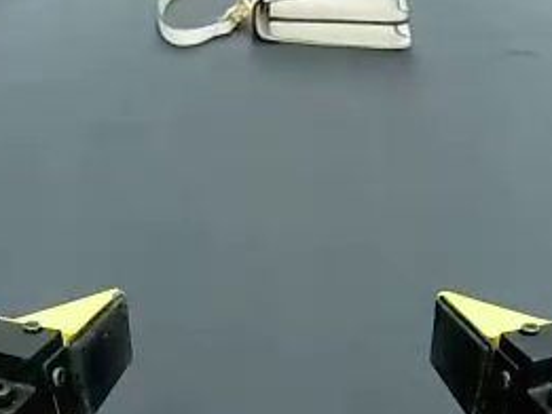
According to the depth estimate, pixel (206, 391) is 22 centimeters from the camera.
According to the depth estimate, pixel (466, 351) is 9 centimeters from the camera.
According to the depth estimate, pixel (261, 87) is 34 centimeters from the camera.
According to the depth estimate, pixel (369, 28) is 35 centimeters from the camera.
